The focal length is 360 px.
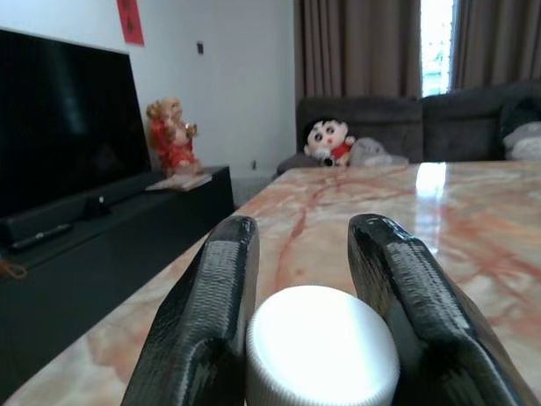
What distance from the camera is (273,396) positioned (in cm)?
5.7

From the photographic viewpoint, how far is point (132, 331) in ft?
1.050

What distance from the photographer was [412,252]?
7.0 centimetres

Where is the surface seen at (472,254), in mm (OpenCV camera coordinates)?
(231, 59, 398)

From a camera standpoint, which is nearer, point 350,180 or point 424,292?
point 424,292

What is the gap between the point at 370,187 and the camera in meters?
0.722

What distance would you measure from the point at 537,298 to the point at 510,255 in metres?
0.089

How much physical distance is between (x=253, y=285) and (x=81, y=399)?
0.244 meters

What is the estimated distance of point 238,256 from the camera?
0.233 ft

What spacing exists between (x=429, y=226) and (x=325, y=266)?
18.6 centimetres

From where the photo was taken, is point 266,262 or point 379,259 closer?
point 379,259

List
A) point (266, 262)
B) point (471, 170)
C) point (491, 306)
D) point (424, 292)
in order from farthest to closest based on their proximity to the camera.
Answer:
point (471, 170), point (266, 262), point (491, 306), point (424, 292)

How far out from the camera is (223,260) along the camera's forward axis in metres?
0.070

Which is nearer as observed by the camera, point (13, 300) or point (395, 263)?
point (395, 263)

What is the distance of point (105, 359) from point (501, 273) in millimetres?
378

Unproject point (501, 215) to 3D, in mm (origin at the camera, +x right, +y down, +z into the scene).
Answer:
(336, 18, 503)

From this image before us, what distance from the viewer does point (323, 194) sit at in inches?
27.89

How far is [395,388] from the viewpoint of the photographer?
0.192 feet

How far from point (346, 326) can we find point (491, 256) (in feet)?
1.323

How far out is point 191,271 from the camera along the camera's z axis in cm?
6.8

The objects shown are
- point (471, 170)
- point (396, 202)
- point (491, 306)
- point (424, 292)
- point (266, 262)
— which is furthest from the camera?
point (471, 170)

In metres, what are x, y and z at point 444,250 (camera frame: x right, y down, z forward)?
(0.208, 0.056, 0.416)
